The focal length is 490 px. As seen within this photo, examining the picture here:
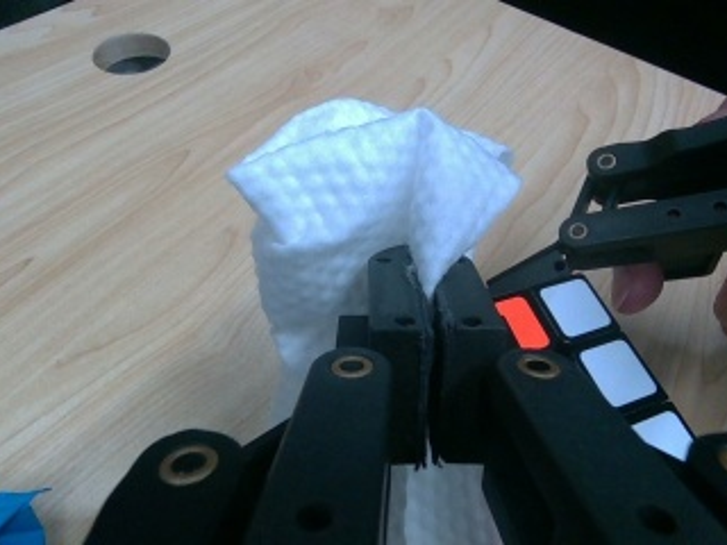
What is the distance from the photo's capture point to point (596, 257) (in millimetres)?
136

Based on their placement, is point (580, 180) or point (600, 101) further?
point (600, 101)

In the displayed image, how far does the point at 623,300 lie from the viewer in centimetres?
14.6

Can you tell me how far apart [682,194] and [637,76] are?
0.273 metres

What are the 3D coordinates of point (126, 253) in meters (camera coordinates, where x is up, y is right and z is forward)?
(0.009, -0.115, 0.240)

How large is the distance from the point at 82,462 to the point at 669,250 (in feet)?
0.689

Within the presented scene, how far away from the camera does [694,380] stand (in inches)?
8.59

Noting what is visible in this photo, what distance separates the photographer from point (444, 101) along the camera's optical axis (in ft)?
1.064

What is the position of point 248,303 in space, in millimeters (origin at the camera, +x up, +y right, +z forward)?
(-14, -53, 228)

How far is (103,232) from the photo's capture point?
9.71 inches

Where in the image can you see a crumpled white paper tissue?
[366, 189]

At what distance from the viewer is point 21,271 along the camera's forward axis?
231 millimetres

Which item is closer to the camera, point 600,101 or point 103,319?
point 103,319

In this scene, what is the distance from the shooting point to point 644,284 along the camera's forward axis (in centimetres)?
14.2

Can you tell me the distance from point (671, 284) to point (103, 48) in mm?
384

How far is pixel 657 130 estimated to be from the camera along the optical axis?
0.322 metres

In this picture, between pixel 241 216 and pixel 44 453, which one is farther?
pixel 241 216

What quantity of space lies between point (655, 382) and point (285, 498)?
9.9 cm
